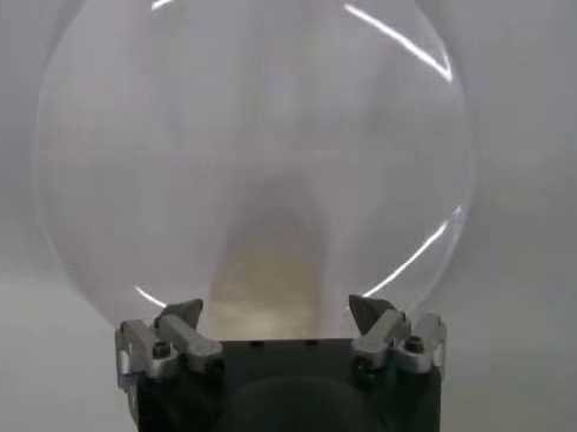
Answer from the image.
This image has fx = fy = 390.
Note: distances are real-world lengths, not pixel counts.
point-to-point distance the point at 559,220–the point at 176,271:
31.3 cm
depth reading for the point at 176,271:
28.8 cm
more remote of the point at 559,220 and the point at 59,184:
The point at 559,220
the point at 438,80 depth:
29.5 cm
